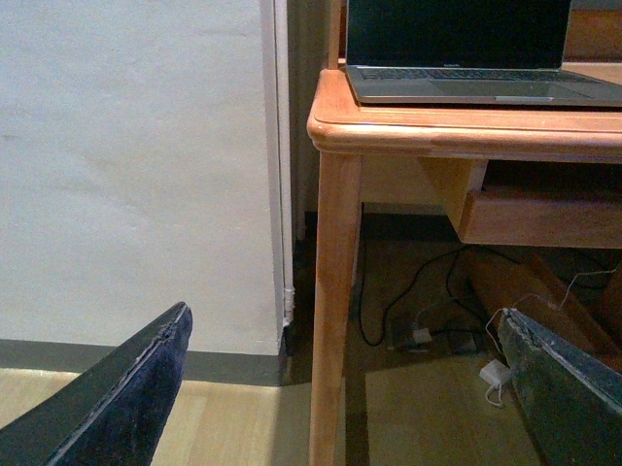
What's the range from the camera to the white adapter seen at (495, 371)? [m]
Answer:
0.98 m.
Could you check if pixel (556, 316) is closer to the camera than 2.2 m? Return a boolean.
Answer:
True
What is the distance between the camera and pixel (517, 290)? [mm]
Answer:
The depth is 1131 mm.
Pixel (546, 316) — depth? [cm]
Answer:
The camera is 103 cm from pixel (546, 316).
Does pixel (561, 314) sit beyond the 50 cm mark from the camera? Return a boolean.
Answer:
True
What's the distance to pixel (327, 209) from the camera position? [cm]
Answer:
Roughly 37 cm from the viewpoint.
